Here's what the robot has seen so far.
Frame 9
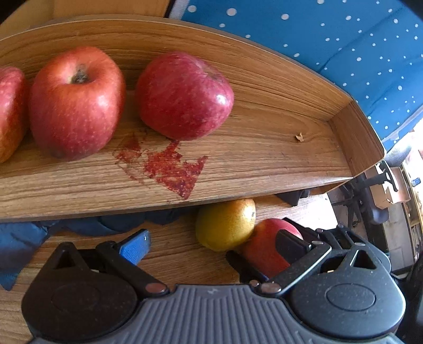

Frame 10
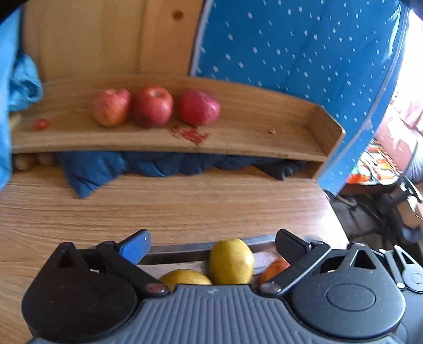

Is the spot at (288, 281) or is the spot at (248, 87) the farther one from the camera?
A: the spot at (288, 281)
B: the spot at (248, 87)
B: the spot at (248, 87)
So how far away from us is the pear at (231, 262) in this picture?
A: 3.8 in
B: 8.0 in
B: 8.0 in
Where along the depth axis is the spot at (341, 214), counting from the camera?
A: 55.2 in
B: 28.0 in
A: 55.2 in
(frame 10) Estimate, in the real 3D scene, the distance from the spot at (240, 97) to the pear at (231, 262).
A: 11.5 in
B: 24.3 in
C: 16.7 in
A: 11.5 in
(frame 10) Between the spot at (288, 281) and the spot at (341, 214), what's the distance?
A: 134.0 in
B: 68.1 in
B: 68.1 in
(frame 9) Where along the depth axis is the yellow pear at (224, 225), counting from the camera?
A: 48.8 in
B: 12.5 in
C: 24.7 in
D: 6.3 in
D: 6.3 in
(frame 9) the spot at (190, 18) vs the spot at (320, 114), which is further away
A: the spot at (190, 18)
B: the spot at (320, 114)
B: the spot at (320, 114)
